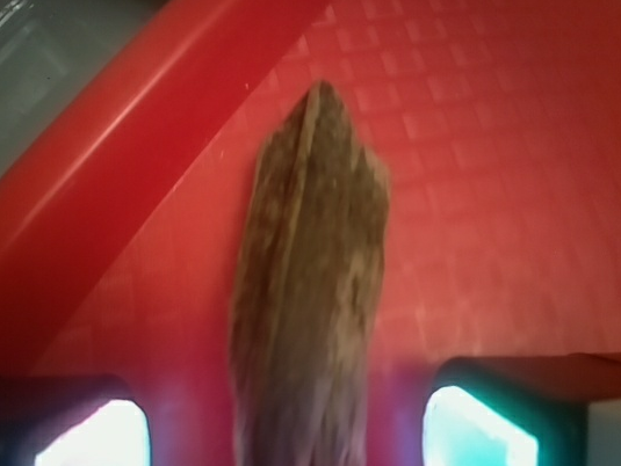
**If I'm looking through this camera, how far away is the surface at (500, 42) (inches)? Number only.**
3.8

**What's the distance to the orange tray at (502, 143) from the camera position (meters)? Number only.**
0.089

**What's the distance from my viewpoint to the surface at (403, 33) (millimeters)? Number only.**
95

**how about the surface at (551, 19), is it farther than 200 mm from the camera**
Nope.

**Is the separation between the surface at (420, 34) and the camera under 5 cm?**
Nope.

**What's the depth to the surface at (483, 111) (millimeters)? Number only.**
91

